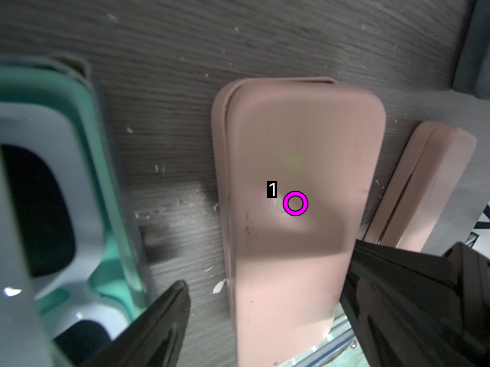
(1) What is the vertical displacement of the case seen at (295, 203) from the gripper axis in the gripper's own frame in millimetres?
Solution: Up by 44 mm.
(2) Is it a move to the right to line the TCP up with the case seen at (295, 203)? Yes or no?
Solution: Yes.
